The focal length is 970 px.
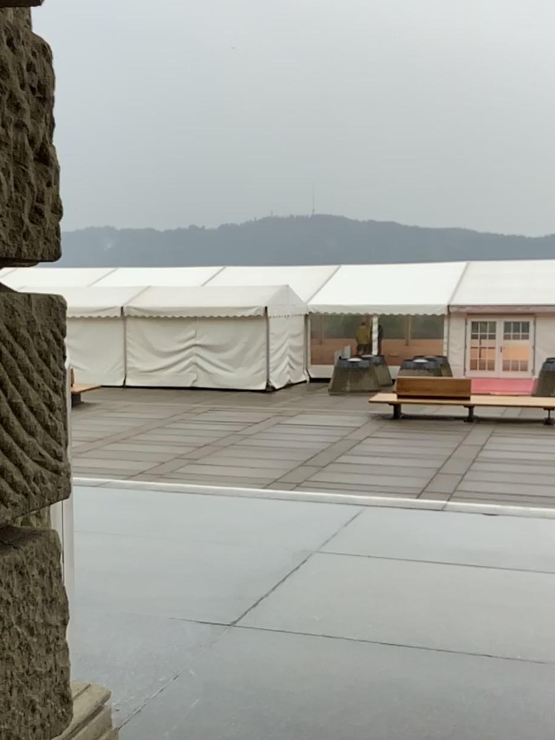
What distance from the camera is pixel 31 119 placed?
183 centimetres

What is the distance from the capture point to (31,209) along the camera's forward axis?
1827mm

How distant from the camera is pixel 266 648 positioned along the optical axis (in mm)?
3887

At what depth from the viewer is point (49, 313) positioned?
1.99 metres

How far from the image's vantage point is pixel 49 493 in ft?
6.56

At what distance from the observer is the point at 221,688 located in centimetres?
346

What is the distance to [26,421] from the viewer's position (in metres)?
1.89

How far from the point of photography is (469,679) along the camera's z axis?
3544 millimetres

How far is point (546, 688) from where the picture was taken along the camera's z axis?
3454mm
